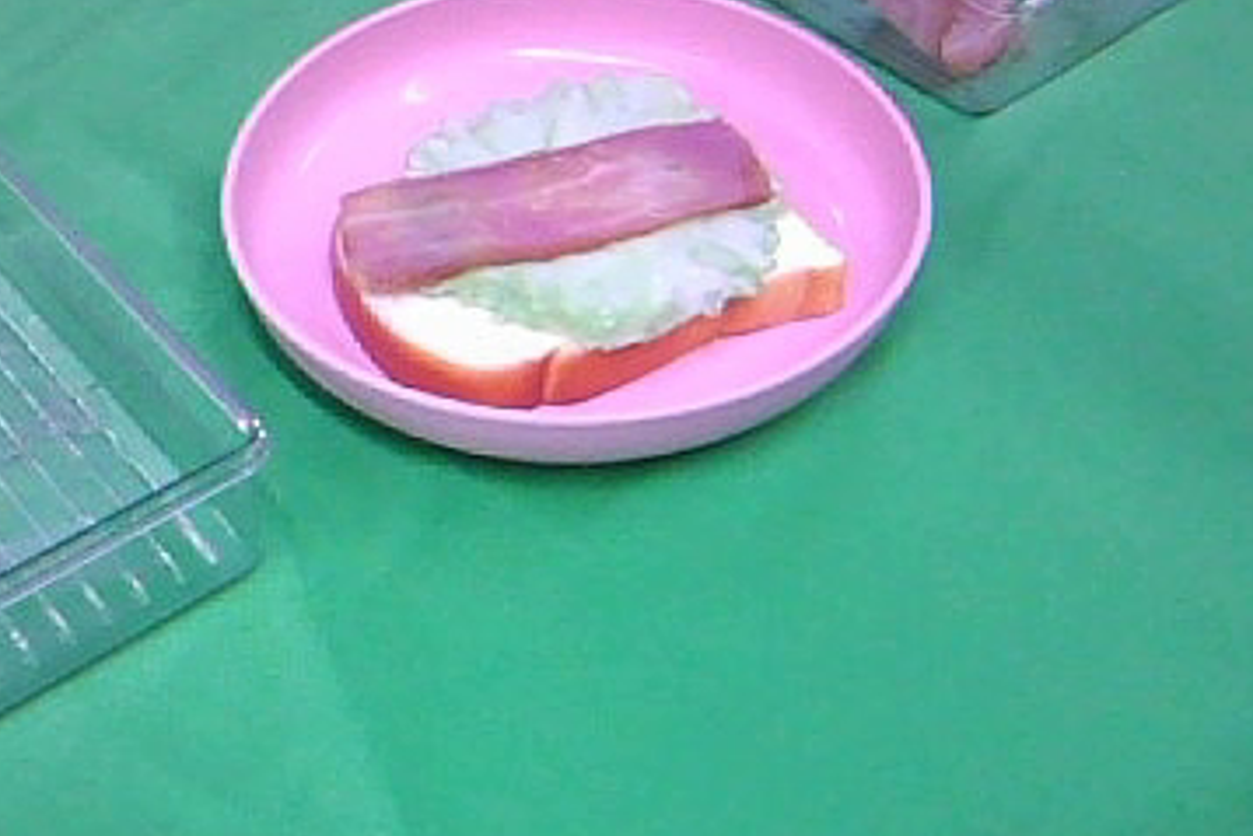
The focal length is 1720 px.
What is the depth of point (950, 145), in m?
0.572
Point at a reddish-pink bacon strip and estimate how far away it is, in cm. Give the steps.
Location: (544, 204)
Opposite edges: (340, 249), (753, 154)
Size in pixels = √((753 - 340)² + (249 - 154)²) = 424 px
Physical size ≈ 12.7 cm
Distance from the camera = focal length × physical size / size in pixels = 1720 × 12.7 / 424 = 51.5 cm
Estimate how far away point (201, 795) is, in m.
0.419
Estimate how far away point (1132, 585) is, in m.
0.452
